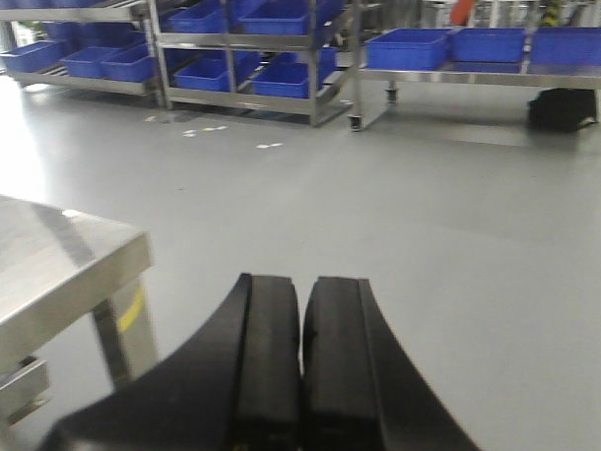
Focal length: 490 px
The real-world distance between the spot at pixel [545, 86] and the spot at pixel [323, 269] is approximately 158.1 cm.
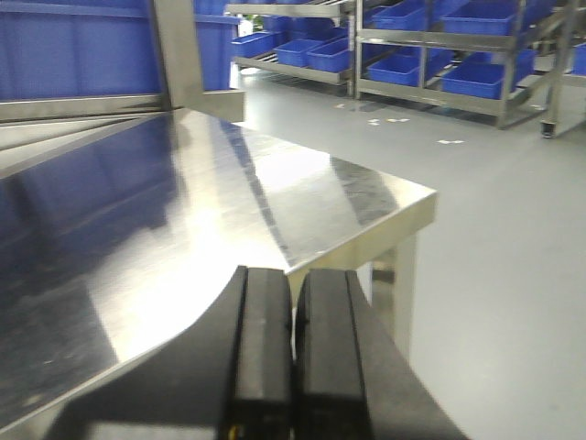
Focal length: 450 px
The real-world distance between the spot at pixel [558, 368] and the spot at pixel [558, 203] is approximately 97.7 cm.
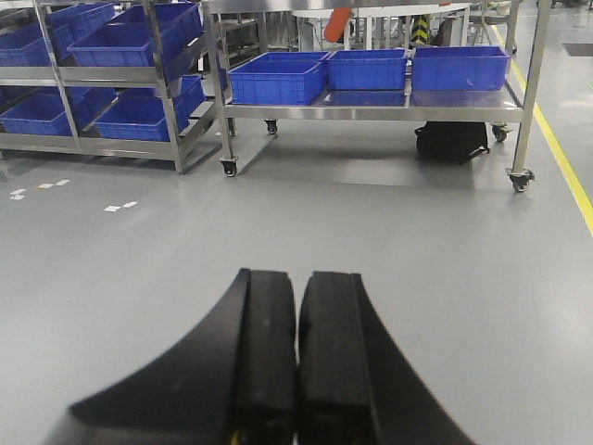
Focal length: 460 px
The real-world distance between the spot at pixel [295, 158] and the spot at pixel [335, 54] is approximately 60.8 cm.
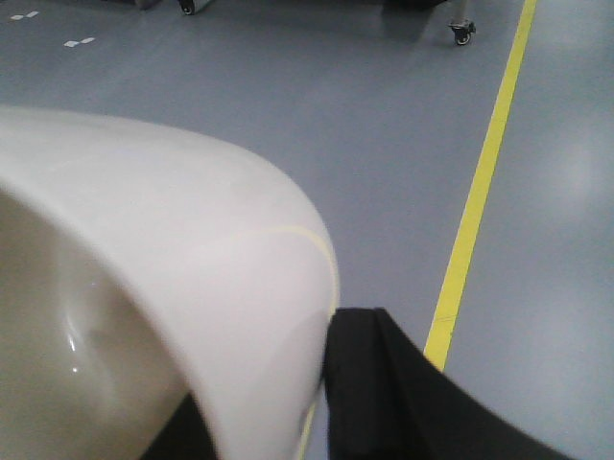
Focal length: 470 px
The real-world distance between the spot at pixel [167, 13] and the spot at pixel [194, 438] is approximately 275.3 cm.
